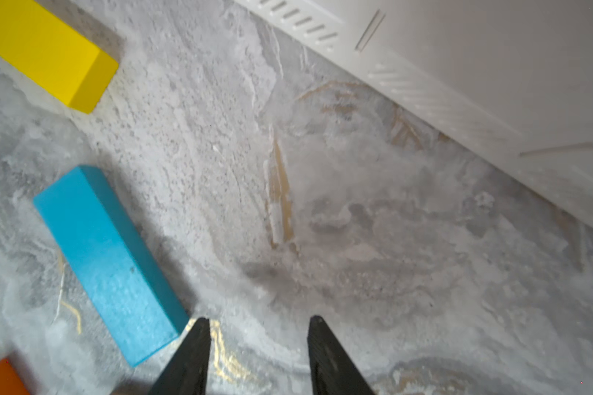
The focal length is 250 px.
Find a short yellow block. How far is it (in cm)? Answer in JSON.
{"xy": [23, 33], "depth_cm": 11.6}
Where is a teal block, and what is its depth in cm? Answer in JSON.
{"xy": [84, 215], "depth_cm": 11.6}
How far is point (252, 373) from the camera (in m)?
0.128
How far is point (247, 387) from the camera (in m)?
0.128
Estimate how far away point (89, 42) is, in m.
0.115
